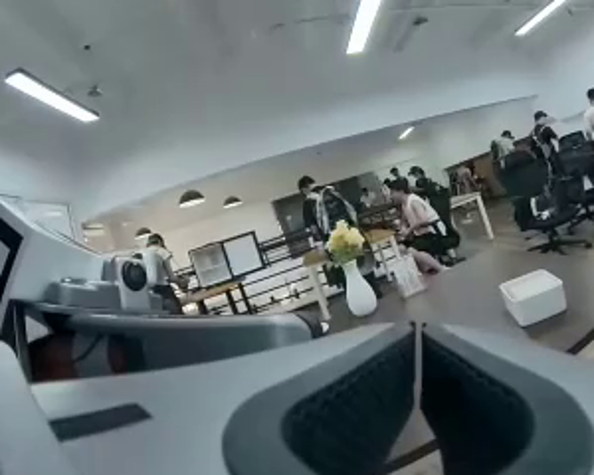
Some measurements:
**Question:** Depth of the point at (361, 97) from the viewer? Answer in meters. Tell me briefly.
**Answer:** Estimated at 3.87 m.

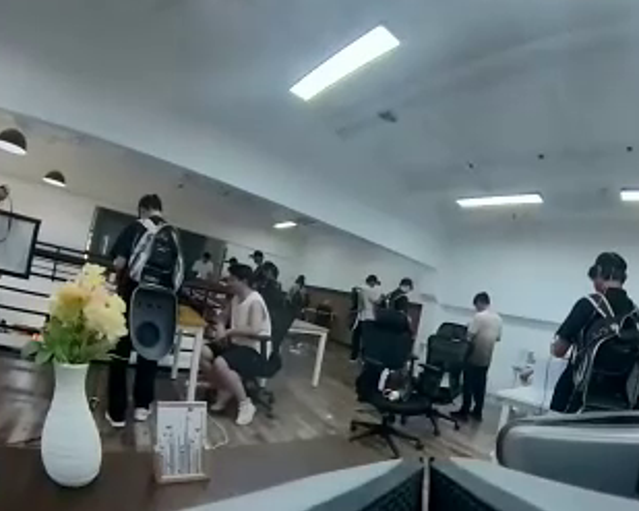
**Question:** Depth of the point at (575, 147) from the viewer? Answer in meters. Tell me briefly.
**Answer:** Estimated at 2.68 m.

